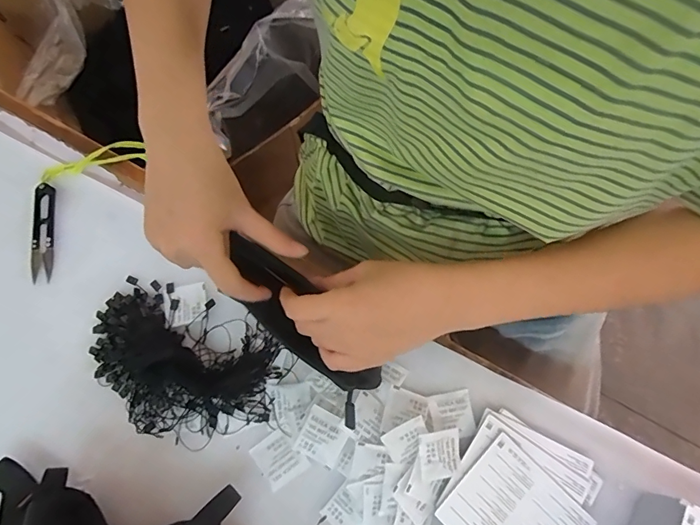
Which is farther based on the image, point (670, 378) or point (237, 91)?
point (670, 378)

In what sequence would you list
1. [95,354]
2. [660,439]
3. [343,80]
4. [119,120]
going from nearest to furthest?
1. [343,80]
2. [95,354]
3. [119,120]
4. [660,439]

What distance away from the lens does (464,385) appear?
39.9 centimetres

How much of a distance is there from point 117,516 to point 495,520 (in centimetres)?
31.8

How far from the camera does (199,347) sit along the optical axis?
1.332 feet

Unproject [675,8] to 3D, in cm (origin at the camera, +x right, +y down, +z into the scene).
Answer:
(13.2, -10.3, 17.4)

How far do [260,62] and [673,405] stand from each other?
1.402 metres

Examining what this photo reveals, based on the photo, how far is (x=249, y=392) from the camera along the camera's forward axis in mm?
393

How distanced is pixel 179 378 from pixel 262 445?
0.311 feet

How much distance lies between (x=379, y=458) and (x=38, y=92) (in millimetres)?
772

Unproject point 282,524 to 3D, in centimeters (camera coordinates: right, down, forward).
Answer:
(-5.8, 22.4, 36.8)

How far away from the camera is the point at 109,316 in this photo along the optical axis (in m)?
0.406

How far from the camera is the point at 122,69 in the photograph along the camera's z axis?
962 mm

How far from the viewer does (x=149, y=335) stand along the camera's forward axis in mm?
404

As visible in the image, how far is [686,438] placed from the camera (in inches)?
45.94

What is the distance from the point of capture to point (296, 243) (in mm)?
334

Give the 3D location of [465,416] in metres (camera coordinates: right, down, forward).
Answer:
(0.104, 0.138, 0.386)

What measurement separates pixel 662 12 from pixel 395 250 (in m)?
0.265

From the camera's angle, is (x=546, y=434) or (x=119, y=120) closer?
(x=546, y=434)

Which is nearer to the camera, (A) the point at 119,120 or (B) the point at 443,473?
(B) the point at 443,473

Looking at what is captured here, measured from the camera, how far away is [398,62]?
251 millimetres

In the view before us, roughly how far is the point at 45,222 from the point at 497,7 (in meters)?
0.457

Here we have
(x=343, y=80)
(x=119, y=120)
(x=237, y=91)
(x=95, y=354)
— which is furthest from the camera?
(x=119, y=120)
